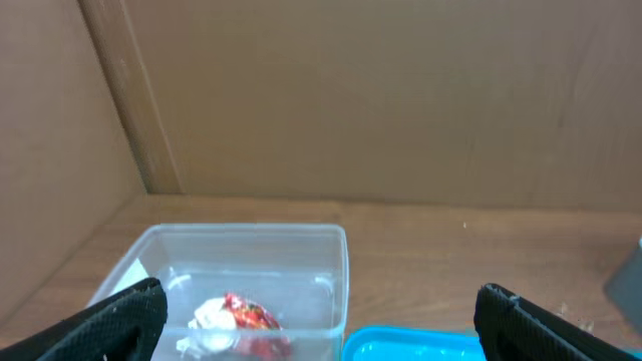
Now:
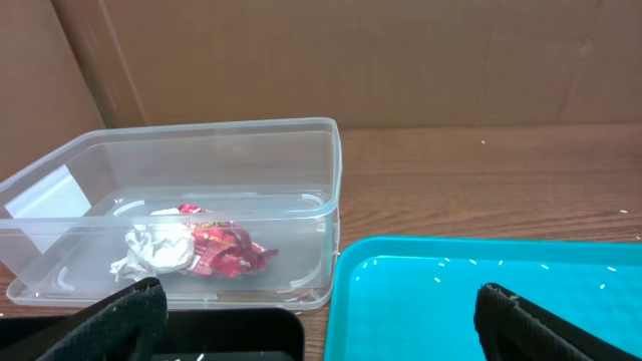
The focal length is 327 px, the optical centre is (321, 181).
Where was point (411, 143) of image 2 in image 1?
[405, 223]
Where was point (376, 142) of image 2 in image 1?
[376, 219]
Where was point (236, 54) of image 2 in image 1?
[261, 140]
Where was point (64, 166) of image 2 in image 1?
[137, 259]
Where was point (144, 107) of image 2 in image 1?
[180, 173]
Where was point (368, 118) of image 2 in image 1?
[370, 194]
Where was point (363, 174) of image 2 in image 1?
[364, 256]
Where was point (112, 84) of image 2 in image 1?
[154, 154]
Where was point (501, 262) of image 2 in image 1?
[463, 353]
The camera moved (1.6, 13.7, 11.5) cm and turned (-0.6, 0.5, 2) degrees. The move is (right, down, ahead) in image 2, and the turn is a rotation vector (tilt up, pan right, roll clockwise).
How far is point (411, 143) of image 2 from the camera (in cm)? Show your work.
Same point in image 1: (405, 223)
Lens distortion: small
Corrected for the turn = (405, 223) rotated by (0.6, -0.5, -2) degrees = (403, 217)
Disparity in y = 217 - 143 = 74 px
Pixels from centre = 217 - 181 = 36 px
Depth = (focal length * move down - pixels from centre * move ahead) / disparity = (327 * 13.7 - 36 * 11.5) / 74 = (4479.9 - 414) / 74 = 4065.9 / 74 = 54.9 cm
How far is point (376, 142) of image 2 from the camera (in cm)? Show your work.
Same point in image 1: (376, 219)
Lens distortion: small
Corrected for the turn = (376, 219) rotated by (0.6, -0.5, -2) degrees = (374, 214)
Disparity in y = 214 - 142 = 72 px
Pixels from centre = 214 - 181 = 33 px
Depth = (focal length * move down - pixels from centre * move ahead) / disparity = (327 * 13.7 - 33 * 11.5) / 72 = (4479.9 - 379.5) / 72 = 4100.4 / 72 = 56.9 cm
